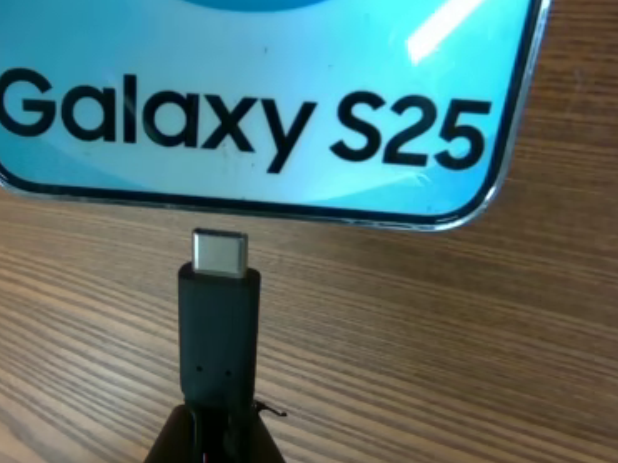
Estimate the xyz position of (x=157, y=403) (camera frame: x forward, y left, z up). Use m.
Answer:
(0.299, 0.087, -0.099)

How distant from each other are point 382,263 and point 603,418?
101 mm

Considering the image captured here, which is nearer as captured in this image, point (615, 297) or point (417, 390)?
point (615, 297)

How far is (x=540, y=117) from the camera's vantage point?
0.730ft

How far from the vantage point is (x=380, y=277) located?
0.817 ft

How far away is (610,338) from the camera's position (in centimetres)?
22.4

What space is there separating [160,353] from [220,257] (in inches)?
9.15

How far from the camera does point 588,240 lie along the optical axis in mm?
223

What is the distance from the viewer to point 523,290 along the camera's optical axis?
0.760 ft

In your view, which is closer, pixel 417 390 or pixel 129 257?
pixel 417 390

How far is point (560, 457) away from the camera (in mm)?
235

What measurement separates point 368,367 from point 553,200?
0.10m

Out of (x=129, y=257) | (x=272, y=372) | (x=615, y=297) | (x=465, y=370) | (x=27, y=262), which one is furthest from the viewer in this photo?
(x=27, y=262)

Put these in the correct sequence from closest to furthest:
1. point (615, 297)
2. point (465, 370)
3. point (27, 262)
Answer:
1. point (615, 297)
2. point (465, 370)
3. point (27, 262)

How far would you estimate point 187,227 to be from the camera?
27.8cm

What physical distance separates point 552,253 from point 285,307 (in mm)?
115

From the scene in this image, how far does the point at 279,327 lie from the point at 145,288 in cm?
8.1

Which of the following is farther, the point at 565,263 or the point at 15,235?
the point at 15,235

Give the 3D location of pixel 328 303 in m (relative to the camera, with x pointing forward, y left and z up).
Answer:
(0.258, -0.008, -0.034)

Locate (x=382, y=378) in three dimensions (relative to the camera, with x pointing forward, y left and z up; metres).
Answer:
(0.254, -0.032, -0.067)

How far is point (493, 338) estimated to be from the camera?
9.34 inches

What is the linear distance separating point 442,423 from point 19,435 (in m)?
0.28

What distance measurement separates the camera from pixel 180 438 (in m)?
0.07
